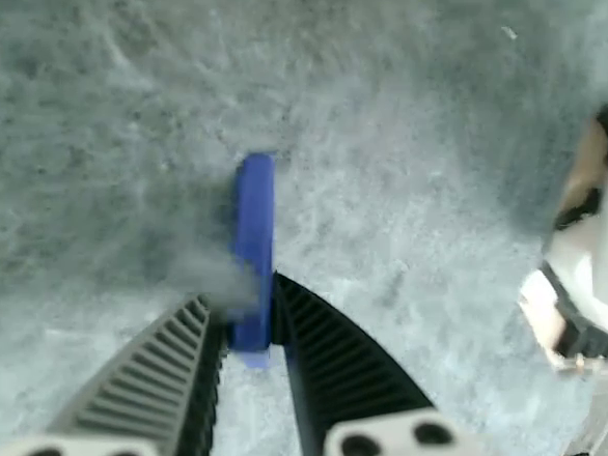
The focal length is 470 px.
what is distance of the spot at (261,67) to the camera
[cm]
10.9

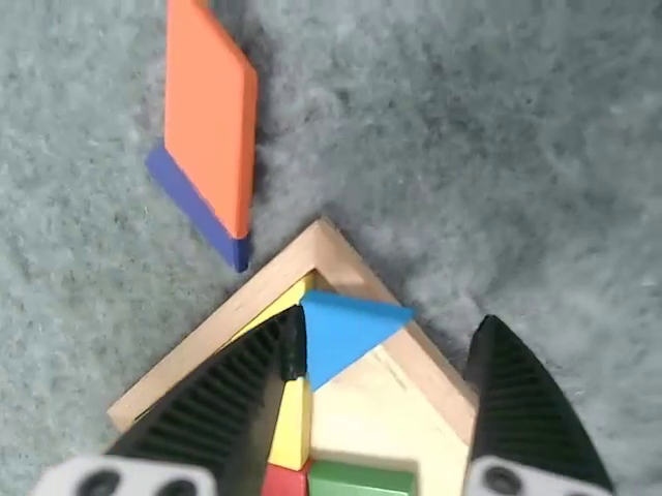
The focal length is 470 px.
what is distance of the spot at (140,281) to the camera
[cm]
19.2

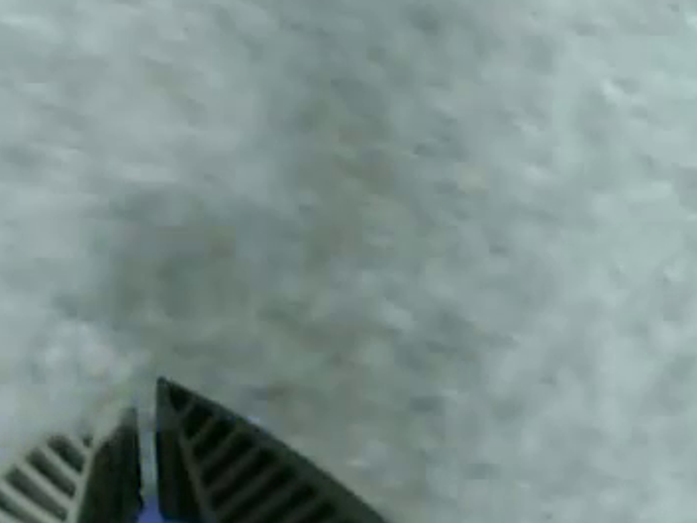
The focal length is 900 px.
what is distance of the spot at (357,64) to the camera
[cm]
14.9

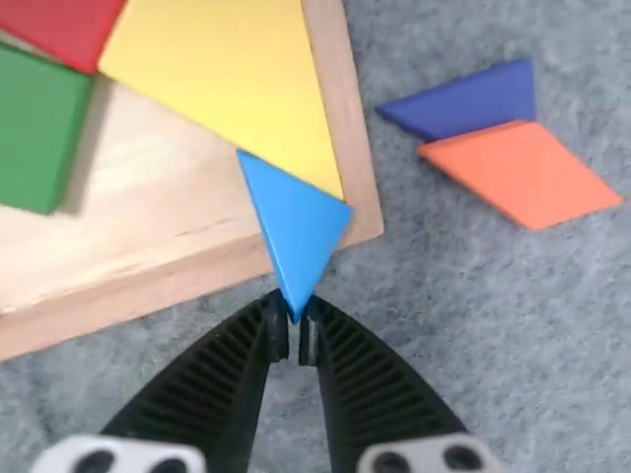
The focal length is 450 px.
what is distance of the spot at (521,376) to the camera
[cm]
21.0

